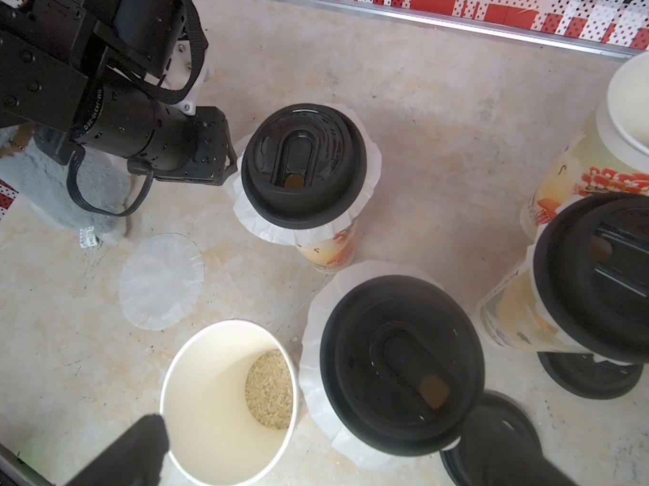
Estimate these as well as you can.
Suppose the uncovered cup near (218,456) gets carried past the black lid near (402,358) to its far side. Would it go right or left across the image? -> right
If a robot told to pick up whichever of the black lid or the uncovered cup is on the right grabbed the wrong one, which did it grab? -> the uncovered cup
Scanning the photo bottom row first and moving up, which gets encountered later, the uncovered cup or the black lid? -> the black lid
